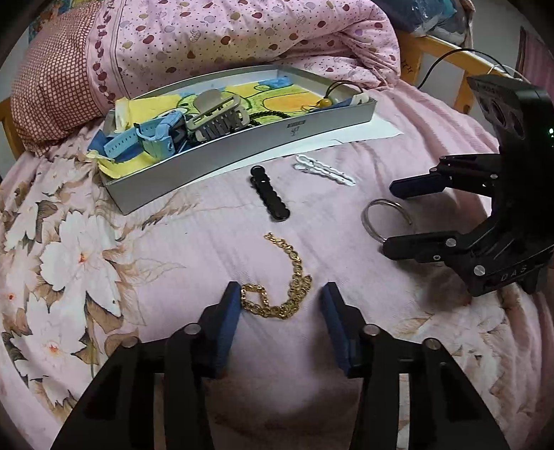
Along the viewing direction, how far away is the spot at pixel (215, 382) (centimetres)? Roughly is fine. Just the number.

8

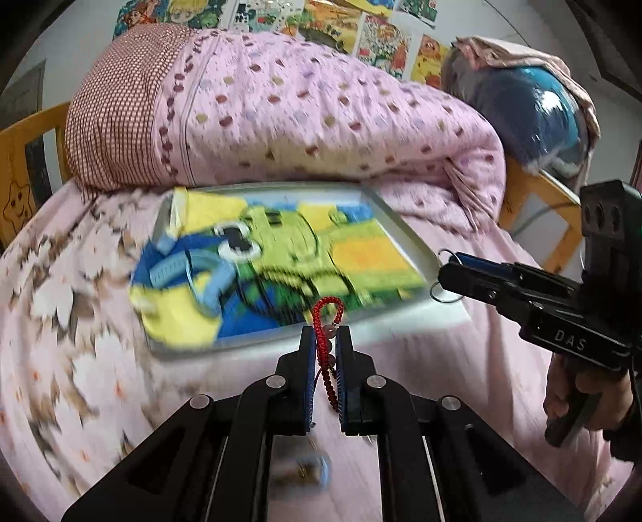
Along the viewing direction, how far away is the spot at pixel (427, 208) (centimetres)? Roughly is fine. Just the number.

45

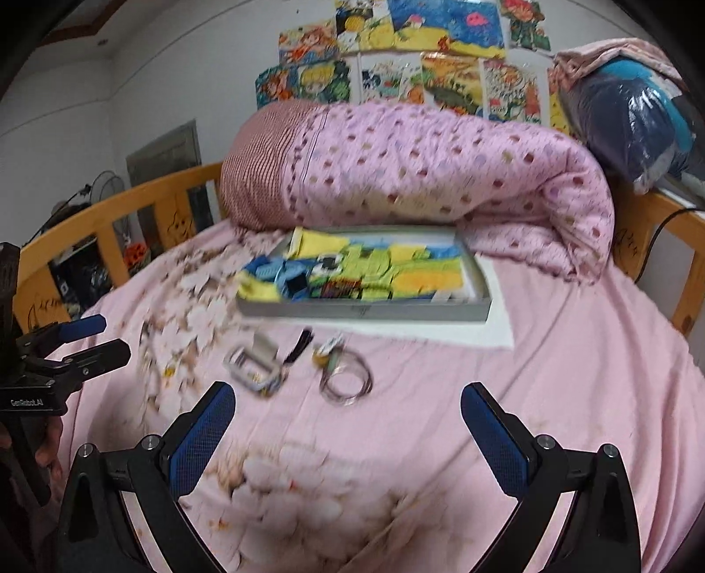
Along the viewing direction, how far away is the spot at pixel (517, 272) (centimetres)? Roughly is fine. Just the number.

40

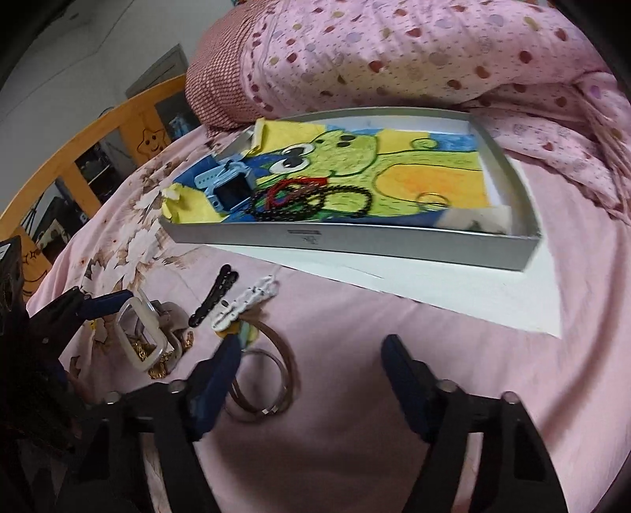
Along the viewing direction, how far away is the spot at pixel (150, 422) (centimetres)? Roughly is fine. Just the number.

6

